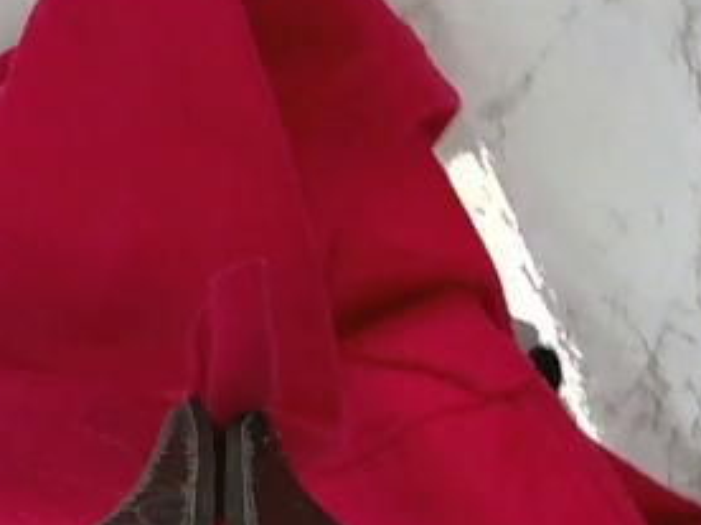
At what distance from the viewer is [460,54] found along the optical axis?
0.861ft

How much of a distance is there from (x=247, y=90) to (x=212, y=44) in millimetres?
13

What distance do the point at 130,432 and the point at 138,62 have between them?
86mm

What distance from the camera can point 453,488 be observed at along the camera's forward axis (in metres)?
0.248

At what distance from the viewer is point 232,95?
227mm

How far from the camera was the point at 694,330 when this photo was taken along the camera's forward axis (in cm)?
27.2

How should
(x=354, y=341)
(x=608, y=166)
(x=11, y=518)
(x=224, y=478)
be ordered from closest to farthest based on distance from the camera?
(x=224, y=478)
(x=11, y=518)
(x=354, y=341)
(x=608, y=166)

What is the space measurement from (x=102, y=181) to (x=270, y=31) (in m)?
0.055

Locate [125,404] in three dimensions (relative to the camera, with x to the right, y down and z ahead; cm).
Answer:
(-5.4, 3.4, 23.4)

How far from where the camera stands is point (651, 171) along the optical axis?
10.48 inches

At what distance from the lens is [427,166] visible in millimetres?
248

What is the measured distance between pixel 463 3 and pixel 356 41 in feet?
0.106

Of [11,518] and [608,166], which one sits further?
[608,166]

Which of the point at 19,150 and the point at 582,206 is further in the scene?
the point at 582,206

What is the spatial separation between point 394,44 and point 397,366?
0.259 feet

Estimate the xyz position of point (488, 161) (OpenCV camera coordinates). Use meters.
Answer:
(0.035, -0.026, 0.266)

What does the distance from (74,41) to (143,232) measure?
0.158 ft

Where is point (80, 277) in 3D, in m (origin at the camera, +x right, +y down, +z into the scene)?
(-0.067, 0.004, 0.240)

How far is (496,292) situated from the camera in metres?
0.249

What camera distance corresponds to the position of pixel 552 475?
0.244 metres

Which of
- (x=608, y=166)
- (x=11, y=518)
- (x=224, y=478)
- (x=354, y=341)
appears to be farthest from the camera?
(x=608, y=166)

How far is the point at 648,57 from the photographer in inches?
10.30

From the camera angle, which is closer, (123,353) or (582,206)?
(123,353)
